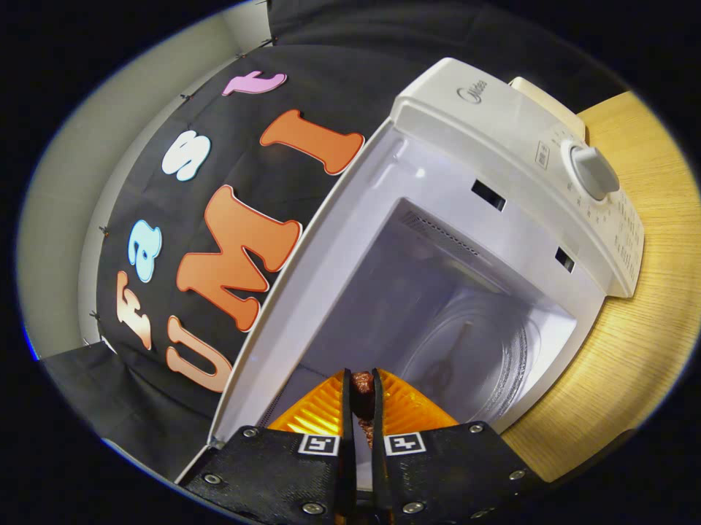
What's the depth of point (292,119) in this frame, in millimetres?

540 mm

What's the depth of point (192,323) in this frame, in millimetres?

592 mm

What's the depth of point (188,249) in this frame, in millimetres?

575 mm

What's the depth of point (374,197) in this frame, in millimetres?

100 mm

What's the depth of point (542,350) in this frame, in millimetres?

123 mm

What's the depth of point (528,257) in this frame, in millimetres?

99 mm

